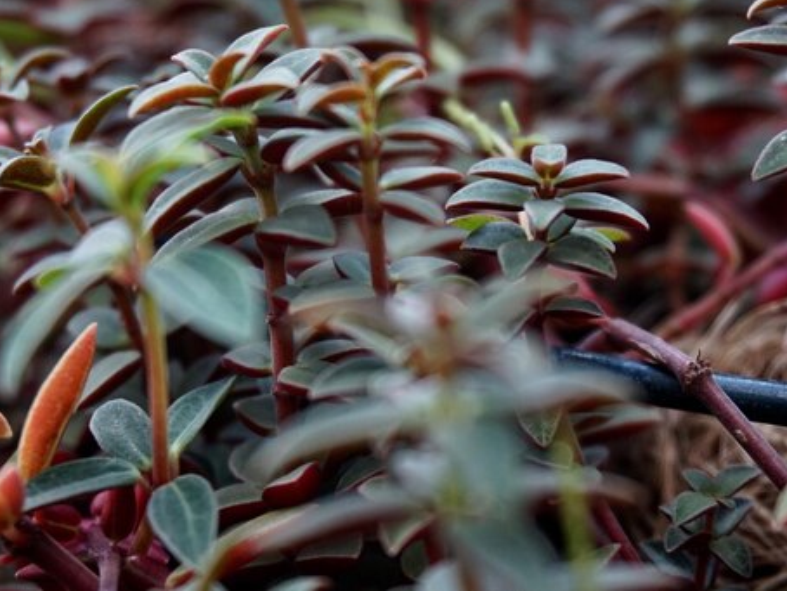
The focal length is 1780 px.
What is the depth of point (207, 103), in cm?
37.7
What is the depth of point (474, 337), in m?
0.303
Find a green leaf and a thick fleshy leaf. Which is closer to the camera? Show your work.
Green leaf: at (39, 326), depth ≈ 31.9 cm
Thick fleshy leaf: at (54, 406), depth ≈ 36.6 cm
Compare the depths: 31.9 < 36.6
Answer: green leaf
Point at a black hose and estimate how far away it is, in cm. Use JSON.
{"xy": [737, 387], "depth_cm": 38.7}
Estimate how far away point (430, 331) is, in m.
0.298
